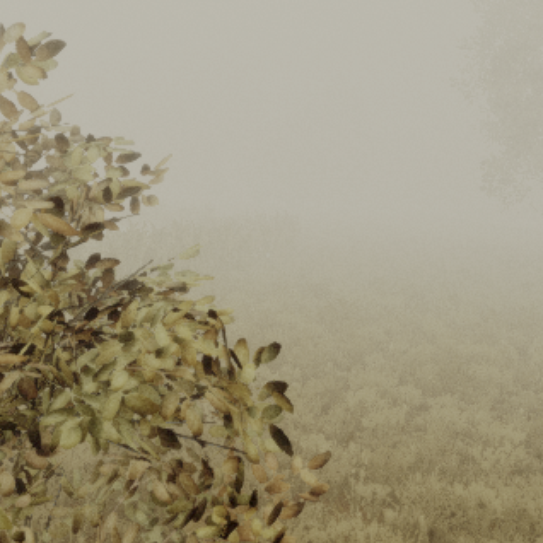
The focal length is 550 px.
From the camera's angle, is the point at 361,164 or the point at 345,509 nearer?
the point at 345,509

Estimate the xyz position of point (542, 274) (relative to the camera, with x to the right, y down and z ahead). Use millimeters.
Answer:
(11500, 87, 22531)

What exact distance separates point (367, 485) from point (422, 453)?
43.6 inches

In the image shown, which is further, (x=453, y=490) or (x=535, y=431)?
(x=535, y=431)

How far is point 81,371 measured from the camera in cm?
298

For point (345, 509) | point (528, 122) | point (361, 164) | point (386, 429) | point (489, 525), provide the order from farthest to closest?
point (361, 164), point (528, 122), point (386, 429), point (345, 509), point (489, 525)

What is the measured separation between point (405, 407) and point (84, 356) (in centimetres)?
584

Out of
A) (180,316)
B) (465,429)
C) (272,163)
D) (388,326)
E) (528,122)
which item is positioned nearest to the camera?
(180,316)

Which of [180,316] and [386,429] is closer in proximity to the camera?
[180,316]

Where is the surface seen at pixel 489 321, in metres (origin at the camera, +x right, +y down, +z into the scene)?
(5.27, 1.20, 12.93)

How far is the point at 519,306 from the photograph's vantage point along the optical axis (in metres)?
14.7

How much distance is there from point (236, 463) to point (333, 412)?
479 cm

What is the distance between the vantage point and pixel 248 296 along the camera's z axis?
46.3 feet

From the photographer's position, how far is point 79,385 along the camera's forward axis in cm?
279

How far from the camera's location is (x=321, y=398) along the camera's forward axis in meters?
8.03

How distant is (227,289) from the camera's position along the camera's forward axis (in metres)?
15.2

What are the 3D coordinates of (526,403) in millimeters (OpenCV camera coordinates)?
(3972, 2037, 8352)

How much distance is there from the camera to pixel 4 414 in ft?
10.2

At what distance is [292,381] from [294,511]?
5.48m

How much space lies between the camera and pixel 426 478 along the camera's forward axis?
586 cm
